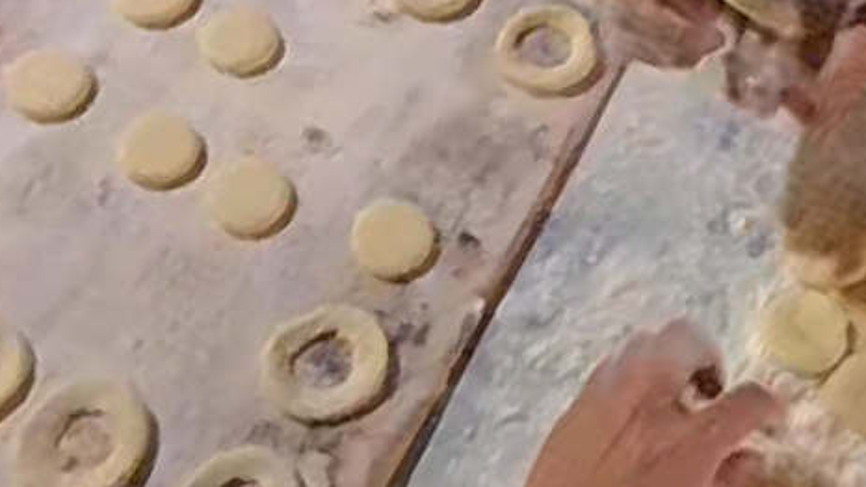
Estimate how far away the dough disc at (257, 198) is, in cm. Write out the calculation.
Endpoints: (207, 198), (296, 198)
Physical span ~ 5.0 cm
Span in pixels = 296 - 207 = 89 px
Focal length ~ 1190 px
Distance = focal length * physical span / span in pixels = 1190 * 5.0 / 89 = 66.9 cm
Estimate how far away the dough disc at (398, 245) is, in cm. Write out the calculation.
Endpoints: (348, 240), (438, 240)
Physical span ~ 5.0 cm
Span in pixels = 438 - 348 = 90 px
Distance = focal length * physical span / span in pixels = 1190 * 5.0 / 90 = 66.1 cm
